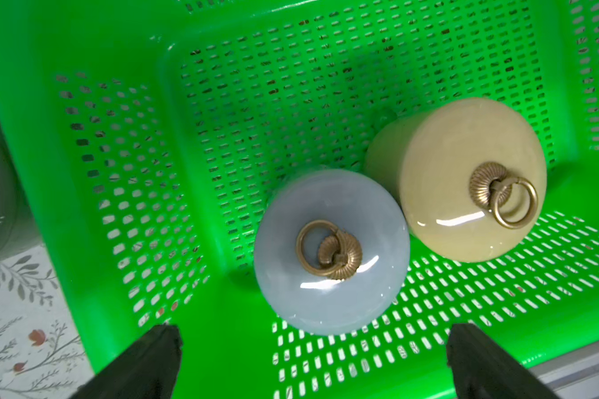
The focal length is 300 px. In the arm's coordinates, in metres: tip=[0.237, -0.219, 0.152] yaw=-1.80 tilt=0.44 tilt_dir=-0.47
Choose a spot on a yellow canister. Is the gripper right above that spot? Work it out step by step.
Yellow canister: pixel (439, 193)
Where the gripper would land: (314, 281)
Error right in the picture ≈ 0.062 m
Error up in the picture ≈ 0.037 m
Picture right, in the arm's axes = (cos(yaw), sin(yaw)) = (cos(-1.80), sin(-1.80)) = (-0.227, -0.974)
Picture up, in the arm's axes = (-sin(yaw), cos(yaw)) = (0.974, -0.227)
Move = error right × picture right + error up × picture up = 0.062 × (-0.227, -0.974) + 0.037 × (0.974, -0.227) = (0.022, -0.069) m
Target = tip + move = (0.237, -0.219) + (0.022, -0.069) = (0.259, -0.288) m
Distance to move = √(0.022² + (-0.069)²) = 0.072 m
Lined up (within 0.02 m)? 0.072 ≥ 0.02, so no
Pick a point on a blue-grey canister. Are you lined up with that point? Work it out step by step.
Blue-grey canister: pixel (308, 299)
Where the gripper would land: (314, 281)
Error right in the picture ≈ -0.002 m
Error up in the picture ≈ -0.008 m
Picture right, in the arm's axes = (cos(yaw), sin(yaw)) = (cos(-1.80), sin(-1.80)) = (-0.227, -0.974)
Picture up, in the arm's axes = (-sin(yaw), cos(yaw)) = (0.974, -0.227)
Move = error right × picture right + error up × picture up = -0.002 × (-0.227, -0.974) + (-0.008) × (0.974, -0.227) = (-0.007, 0.004) m
Target = tip + move = (0.237, -0.219) + (-0.007, 0.004) = (0.230, -0.215) m
Distance to move = √((-0.007)² + 0.004²) = 0.008 m
Lined up (within 0.02 m)? 0.008 < 0.02, so yes
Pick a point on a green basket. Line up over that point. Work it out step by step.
Green basket: pixel (99, 44)
Where the gripper would land: (314, 281)
Error right in the picture ≈ -0.110 m
Error up in the picture ≈ 0.111 m
Picture right, in the arm's axes = (cos(yaw), sin(yaw)) = (cos(-1.80), sin(-1.80)) = (-0.227, -0.974)
Picture up, in the arm's axes = (-sin(yaw), cos(yaw)) = (0.974, -0.227)
Move = error right × picture right + error up × picture up = -0.110 × (-0.227, -0.974) + 0.111 × (0.974, -0.227) = (0.133, 0.082) m
Target = tip + move = (0.237, -0.219) + (0.133, 0.082) = (0.370, -0.137) m
Distance to move = √(0.133² + 0.082²) = 0.156 m
Lined up before the move (within 0.02 m)? 0.156 ≥ 0.02, so no
